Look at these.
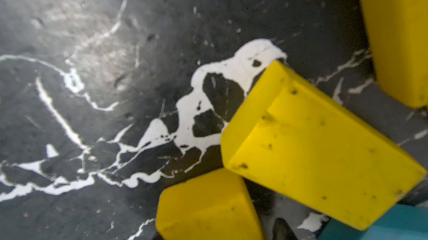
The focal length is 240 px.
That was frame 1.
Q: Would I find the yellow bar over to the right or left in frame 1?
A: right
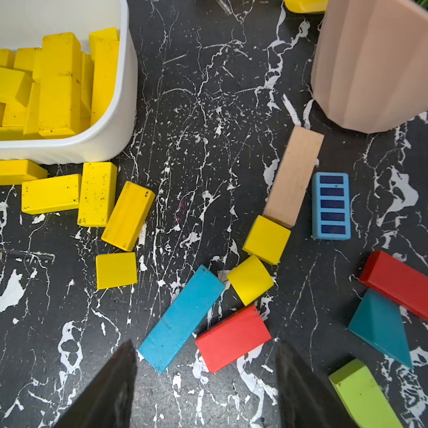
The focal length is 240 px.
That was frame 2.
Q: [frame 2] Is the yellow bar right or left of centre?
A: left
